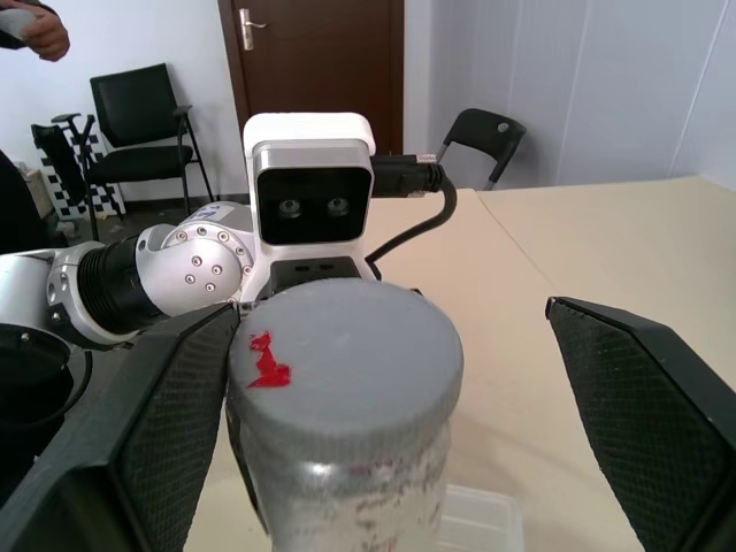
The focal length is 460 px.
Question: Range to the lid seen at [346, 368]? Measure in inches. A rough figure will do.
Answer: About 3 inches.

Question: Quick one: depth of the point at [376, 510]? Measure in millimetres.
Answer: About 83 millimetres.

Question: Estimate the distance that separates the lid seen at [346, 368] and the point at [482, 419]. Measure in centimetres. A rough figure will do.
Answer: About 27 centimetres.

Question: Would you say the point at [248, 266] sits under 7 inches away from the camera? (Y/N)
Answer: N.

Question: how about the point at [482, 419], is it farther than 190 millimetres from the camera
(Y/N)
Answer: Y.

